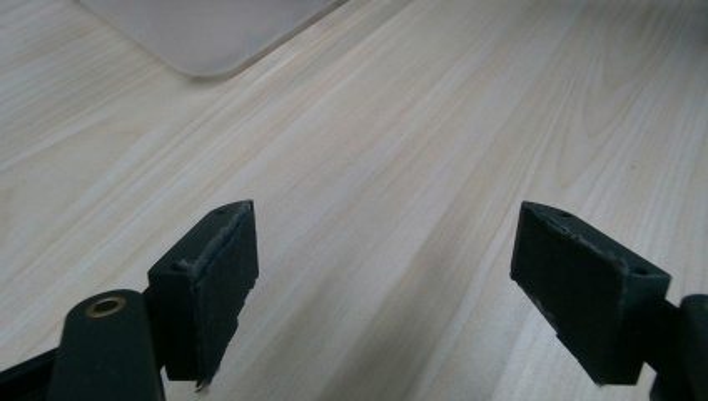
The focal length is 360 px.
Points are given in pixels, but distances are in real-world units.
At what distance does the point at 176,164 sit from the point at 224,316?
0.106 meters

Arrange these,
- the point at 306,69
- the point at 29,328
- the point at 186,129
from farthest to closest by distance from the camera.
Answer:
the point at 306,69, the point at 186,129, the point at 29,328

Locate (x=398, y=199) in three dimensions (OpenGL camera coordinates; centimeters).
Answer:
(1.9, 0.1, -15.6)

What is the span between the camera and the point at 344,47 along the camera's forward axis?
0.205m

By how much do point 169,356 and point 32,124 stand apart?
0.162m

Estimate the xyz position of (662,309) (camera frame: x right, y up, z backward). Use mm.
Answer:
(54, -19, -63)

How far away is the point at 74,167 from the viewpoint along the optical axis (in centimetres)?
15.4

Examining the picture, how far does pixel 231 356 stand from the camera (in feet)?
0.396

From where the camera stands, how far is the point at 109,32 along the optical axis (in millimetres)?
199

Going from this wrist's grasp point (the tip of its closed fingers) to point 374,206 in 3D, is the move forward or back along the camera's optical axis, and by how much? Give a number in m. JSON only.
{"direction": "forward", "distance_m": 0.040}

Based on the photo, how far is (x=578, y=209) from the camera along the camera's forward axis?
159 millimetres

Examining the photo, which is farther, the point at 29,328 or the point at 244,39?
the point at 244,39

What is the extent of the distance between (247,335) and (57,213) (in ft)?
0.307

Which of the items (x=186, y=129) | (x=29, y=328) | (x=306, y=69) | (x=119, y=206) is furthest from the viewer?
(x=306, y=69)

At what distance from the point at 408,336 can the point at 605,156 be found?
0.439 ft

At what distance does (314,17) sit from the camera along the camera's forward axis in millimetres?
217

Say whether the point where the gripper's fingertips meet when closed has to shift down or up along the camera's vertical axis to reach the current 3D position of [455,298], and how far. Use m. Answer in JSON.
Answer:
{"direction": "down", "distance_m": 0.029}

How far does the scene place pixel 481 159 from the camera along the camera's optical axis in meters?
0.170

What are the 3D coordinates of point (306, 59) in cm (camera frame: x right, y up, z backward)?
(-2.6, 7.7, -19.8)

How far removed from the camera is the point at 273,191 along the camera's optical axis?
0.154 m

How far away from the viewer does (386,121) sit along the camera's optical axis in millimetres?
179

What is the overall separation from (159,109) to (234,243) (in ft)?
0.421

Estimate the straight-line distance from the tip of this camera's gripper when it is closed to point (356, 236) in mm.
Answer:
35

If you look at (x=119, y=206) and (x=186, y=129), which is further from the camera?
(x=186, y=129)

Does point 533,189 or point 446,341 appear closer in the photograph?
point 446,341

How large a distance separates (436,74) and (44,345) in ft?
0.671

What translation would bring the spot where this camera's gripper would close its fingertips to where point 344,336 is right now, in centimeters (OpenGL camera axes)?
(-1.3, -4.0, -1.3)
